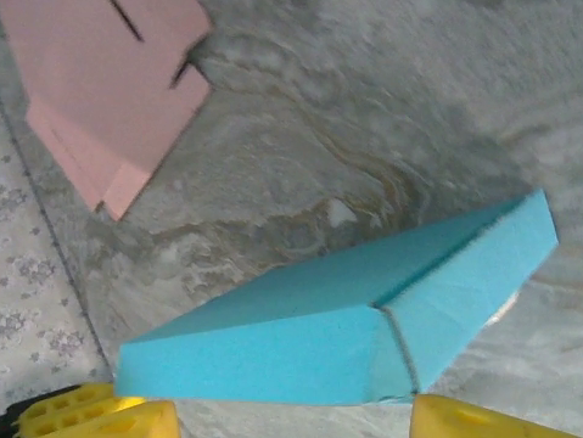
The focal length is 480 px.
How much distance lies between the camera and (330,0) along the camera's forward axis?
0.266 meters

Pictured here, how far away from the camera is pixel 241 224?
1.232 ft

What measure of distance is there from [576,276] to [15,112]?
697 millimetres

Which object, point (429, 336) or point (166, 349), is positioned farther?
point (166, 349)

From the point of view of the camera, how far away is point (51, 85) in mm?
475

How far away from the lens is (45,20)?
0.446 m

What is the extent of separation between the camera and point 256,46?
314 mm

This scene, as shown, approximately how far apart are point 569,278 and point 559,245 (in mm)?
16

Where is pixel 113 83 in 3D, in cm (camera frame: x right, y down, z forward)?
(-15.3, -11.7, 41.4)

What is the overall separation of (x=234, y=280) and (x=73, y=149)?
0.790ft

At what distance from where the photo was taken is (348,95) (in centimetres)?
27.5

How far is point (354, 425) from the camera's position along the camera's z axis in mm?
348

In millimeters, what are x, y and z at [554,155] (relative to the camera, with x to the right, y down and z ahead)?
(115, -28, 209)

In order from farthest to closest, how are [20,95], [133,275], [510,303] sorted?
[20,95] → [133,275] → [510,303]

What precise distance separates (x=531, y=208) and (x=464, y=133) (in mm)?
52

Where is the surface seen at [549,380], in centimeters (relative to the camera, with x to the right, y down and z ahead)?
(13.1, 8.2, 23.6)

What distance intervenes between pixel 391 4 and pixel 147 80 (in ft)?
0.716

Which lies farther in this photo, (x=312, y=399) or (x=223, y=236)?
(x=223, y=236)

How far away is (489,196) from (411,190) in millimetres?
43

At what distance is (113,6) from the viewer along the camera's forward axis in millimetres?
373

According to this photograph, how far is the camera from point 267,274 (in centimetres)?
33.3

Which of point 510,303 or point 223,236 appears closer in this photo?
point 510,303

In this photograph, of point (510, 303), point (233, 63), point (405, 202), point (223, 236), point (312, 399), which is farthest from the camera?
point (223, 236)
